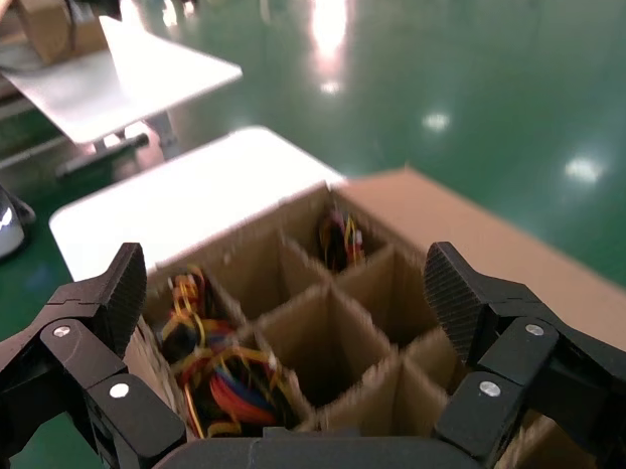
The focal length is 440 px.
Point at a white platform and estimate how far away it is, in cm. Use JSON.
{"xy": [250, 169], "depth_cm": 104.6}
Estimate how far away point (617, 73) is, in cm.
241.8
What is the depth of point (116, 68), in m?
1.62
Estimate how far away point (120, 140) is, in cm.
253.0
